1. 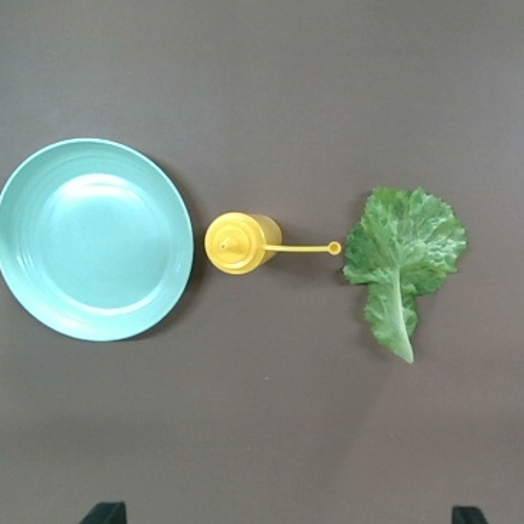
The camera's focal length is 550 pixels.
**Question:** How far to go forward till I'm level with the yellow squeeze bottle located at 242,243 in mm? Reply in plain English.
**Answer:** Still 267 mm.

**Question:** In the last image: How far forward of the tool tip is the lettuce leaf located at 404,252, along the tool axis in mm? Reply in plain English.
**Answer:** About 397 mm along the axis.

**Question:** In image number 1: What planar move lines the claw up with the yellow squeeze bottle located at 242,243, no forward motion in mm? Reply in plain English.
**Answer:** Move 54 mm to the left and 86 mm up.

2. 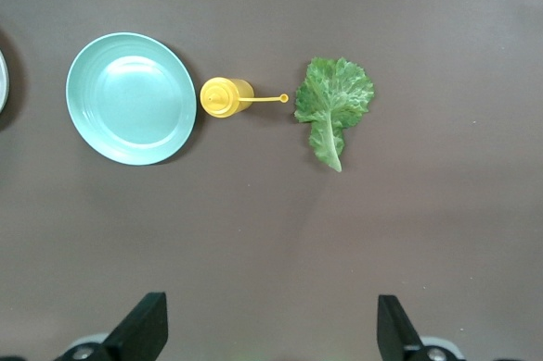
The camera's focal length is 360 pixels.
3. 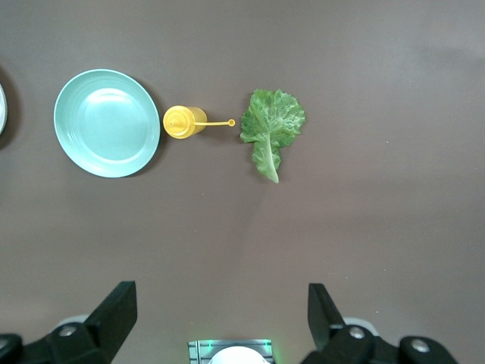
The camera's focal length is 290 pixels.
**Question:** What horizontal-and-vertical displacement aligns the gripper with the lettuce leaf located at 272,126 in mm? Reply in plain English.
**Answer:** Needs 67 mm to the right and 121 mm up to point at the lettuce leaf located at 272,126.

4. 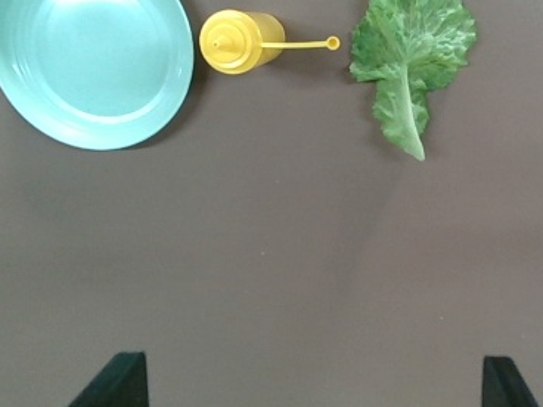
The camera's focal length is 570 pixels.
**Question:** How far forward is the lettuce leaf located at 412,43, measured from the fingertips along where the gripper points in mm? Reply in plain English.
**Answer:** Approx. 399 mm.

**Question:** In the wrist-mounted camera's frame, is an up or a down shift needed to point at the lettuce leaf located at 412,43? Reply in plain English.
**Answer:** Up in the wrist-cam view.

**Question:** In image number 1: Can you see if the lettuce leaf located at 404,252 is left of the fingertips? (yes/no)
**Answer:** no

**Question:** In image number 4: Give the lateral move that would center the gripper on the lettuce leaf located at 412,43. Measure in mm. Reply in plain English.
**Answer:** Best guess: 67 mm to the right.

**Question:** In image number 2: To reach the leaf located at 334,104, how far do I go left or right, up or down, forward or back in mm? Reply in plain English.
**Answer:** 67 mm to the right, 118 mm up and 398 mm forward to reach the leaf located at 334,104.

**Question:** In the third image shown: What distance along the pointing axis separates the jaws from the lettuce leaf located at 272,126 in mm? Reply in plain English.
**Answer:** Roughly 399 mm ahead of the tips.

